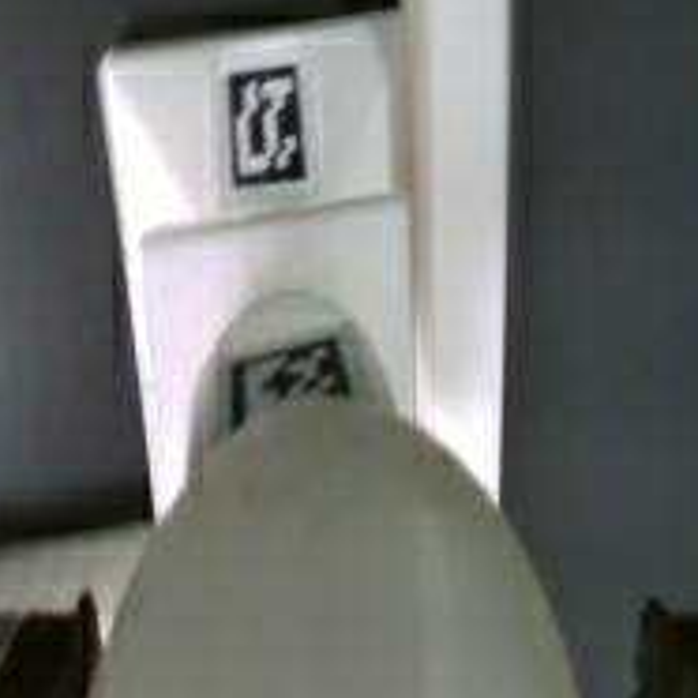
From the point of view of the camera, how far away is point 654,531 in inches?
9.26

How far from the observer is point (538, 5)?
18.4 cm

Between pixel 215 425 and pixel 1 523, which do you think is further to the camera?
pixel 1 523

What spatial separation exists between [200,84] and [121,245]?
4.0 centimetres

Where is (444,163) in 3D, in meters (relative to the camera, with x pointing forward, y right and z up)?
(0.156, 0.025, 0.027)

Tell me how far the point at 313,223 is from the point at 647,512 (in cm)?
17.2

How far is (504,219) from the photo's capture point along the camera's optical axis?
6.38 inches

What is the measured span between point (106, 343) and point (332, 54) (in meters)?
0.086

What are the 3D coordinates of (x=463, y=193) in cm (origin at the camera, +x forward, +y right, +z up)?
(15.9, 3.0, 2.3)

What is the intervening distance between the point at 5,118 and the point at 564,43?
16.6 cm

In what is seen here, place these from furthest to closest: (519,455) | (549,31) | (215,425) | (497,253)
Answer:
(519,455) → (549,31) → (497,253) → (215,425)

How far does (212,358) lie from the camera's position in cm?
12.1

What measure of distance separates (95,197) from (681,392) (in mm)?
206

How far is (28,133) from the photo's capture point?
165 millimetres

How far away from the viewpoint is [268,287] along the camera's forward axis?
122 millimetres

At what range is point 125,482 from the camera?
0.634ft

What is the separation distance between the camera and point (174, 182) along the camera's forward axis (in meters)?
0.156

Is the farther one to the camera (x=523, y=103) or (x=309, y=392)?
(x=523, y=103)

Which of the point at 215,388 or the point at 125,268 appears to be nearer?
the point at 215,388

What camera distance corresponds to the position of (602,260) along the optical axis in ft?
0.676

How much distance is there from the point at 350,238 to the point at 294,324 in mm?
18

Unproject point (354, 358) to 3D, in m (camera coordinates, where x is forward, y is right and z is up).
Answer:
(0.104, 0.001, -0.001)

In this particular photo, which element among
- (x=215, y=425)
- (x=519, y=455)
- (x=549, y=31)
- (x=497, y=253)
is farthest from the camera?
(x=519, y=455)
